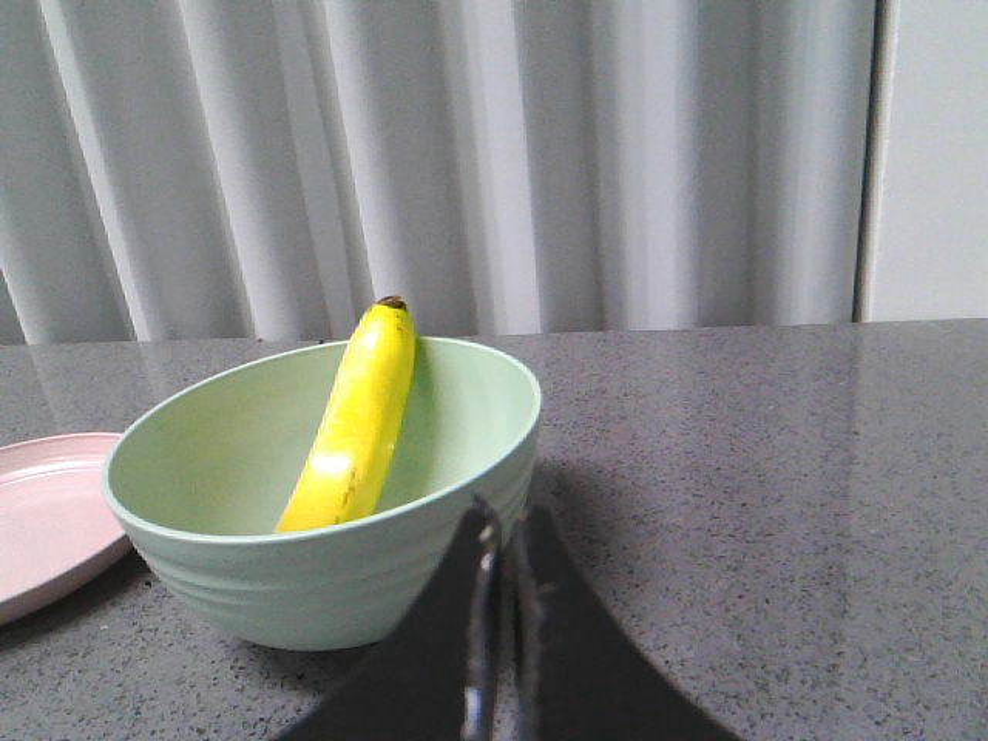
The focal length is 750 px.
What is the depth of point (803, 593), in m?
0.35
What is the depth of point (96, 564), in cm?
39.1
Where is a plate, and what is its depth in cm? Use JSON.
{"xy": [39, 519], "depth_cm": 47.3}
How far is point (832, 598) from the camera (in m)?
0.35
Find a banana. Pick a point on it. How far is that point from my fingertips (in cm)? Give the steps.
Where the fingertips would meet: pixel (504, 559), depth ≈ 11.7 cm
Banana: pixel (357, 425), depth ≈ 38.8 cm
Ahead = object depth - fingertip depth = 38.8 - 11.7 = 27.1 cm
Right of the fingertips ≈ -7.4 cm
Down from the fingertips ≈ 0.5 cm
Total distance = √(ahead² + right² + down²) = √(27.1² + (-7.4)² + 0.5²) = 28.1 cm
